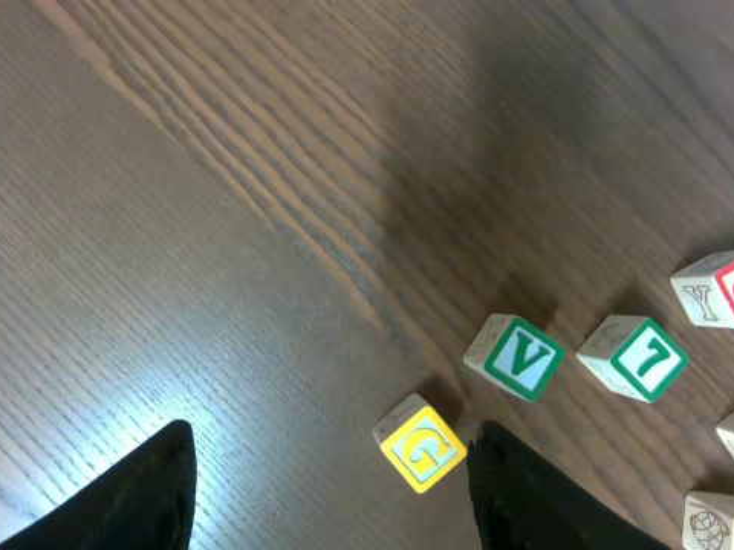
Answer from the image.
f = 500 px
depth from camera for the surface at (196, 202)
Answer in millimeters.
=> It's roughly 250 mm from the lens.
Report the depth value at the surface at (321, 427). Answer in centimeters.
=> Roughly 25.2 cm from the viewpoint.
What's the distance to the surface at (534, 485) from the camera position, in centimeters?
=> It's 7.0 cm away.
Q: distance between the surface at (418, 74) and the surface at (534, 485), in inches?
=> They're about 9.5 in apart.
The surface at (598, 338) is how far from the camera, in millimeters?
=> Depth: 264 mm.
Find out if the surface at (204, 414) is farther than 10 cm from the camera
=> yes
